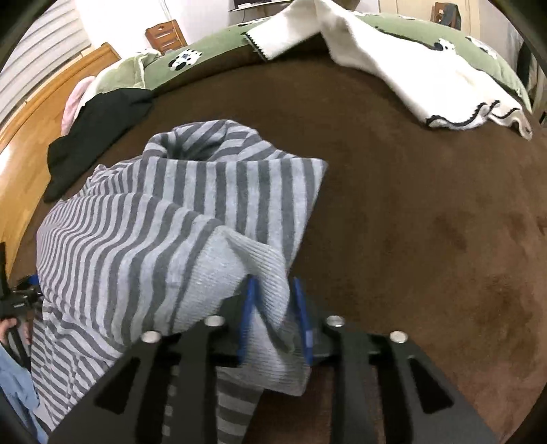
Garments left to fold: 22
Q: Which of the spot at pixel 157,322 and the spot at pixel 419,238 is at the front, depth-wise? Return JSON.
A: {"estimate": "spot at pixel 157,322"}
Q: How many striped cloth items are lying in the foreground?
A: There is one striped cloth item in the foreground.
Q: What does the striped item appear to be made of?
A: Woven or knitted fabric
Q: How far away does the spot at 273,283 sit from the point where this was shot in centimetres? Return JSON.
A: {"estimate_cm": 10.7}
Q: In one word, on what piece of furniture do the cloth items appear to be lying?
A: Bed
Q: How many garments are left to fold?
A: There are 22 garments left to fold.
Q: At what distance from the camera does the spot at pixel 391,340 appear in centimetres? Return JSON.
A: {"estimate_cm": 6.3}
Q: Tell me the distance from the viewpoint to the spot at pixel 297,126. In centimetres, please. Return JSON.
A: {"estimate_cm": 24.5}
